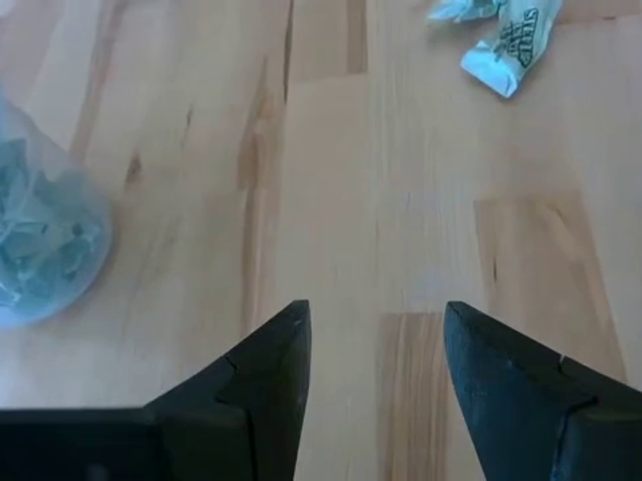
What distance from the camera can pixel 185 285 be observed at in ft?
0.65

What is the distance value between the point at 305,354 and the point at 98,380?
0.453 feet

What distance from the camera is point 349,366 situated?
0.548ft

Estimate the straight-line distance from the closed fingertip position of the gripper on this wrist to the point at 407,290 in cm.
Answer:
6.8

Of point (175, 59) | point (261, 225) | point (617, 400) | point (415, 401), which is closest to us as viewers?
point (617, 400)

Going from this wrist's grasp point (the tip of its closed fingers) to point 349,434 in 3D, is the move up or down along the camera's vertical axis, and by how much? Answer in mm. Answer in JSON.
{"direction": "down", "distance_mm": 51}

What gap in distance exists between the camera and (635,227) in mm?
162

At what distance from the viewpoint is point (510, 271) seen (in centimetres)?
16.7

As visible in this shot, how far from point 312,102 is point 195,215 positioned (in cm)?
8.3

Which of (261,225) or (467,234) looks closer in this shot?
(467,234)

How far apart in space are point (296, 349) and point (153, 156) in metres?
0.18

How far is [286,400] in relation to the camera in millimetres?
79

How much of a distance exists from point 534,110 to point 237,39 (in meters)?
0.17

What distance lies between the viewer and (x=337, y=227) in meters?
0.19

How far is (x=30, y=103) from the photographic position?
0.28 metres

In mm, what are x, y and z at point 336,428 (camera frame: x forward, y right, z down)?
(159, 6, 70)

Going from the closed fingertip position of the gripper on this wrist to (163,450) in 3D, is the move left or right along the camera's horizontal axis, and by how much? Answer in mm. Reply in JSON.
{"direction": "left", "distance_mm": 28}

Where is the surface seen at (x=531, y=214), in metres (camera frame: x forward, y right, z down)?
(0.174, 0.086, -0.011)

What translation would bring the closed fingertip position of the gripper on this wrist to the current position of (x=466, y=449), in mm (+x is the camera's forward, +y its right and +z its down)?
(38, 35, 52)

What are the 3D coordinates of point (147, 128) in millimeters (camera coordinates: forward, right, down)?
(245, -96, -62)

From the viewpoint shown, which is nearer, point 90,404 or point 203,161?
point 90,404

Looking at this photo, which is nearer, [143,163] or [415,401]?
[415,401]

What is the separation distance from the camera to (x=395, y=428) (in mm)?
155

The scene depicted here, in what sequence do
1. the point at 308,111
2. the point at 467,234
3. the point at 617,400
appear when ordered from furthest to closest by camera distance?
the point at 308,111, the point at 467,234, the point at 617,400

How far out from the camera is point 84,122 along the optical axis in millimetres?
260

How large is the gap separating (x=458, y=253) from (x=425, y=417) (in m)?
0.07

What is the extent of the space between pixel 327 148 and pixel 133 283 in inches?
4.40
